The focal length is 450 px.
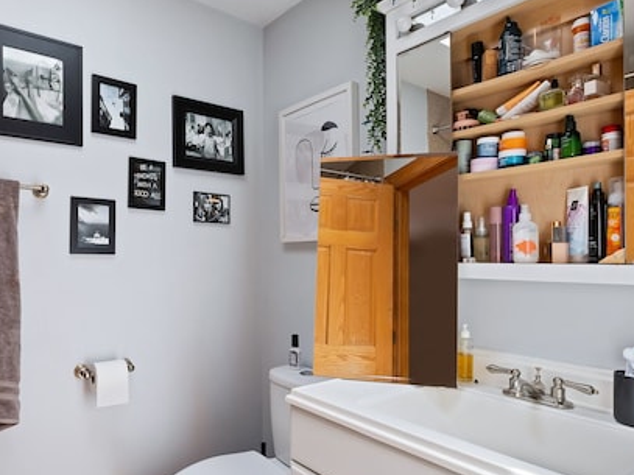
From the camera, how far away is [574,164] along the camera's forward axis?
1.22 m

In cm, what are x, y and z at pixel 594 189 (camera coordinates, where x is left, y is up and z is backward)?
(-67, 12, -118)

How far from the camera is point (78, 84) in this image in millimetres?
1696

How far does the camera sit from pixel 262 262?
225 cm

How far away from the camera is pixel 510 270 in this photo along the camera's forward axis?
4.31ft

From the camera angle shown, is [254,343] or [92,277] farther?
[254,343]

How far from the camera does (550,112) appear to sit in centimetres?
127

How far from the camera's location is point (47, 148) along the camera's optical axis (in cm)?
162

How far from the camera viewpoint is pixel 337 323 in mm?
1498

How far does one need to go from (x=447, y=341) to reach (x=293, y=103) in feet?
4.23

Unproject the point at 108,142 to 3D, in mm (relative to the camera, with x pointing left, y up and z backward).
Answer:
(851, 385, -1773)

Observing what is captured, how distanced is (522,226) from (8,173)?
66.8 inches

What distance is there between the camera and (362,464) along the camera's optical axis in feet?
3.52

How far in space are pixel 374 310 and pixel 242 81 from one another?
1382 millimetres

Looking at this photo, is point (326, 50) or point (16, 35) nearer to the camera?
point (16, 35)

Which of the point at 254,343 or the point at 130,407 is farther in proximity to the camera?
the point at 254,343

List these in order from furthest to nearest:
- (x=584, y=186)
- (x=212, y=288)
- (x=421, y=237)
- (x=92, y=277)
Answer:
(x=212, y=288)
(x=92, y=277)
(x=421, y=237)
(x=584, y=186)

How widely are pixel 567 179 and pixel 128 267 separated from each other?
1.56 metres

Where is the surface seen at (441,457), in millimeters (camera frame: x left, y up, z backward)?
(-242, -436, -910)

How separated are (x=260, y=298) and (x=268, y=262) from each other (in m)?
0.19

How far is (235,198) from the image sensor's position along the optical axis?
7.16 feet

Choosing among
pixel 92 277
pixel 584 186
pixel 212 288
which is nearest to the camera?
pixel 584 186

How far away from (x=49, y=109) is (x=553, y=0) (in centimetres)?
166
